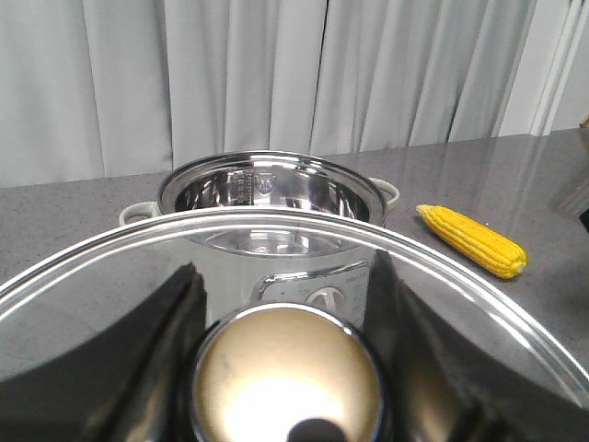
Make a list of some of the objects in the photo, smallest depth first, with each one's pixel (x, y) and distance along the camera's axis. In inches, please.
stainless steel pot: [273, 179], 22.5 in
yellow corn cob: [500, 255], 22.9 in
white curtain: [89, 88], 27.6 in

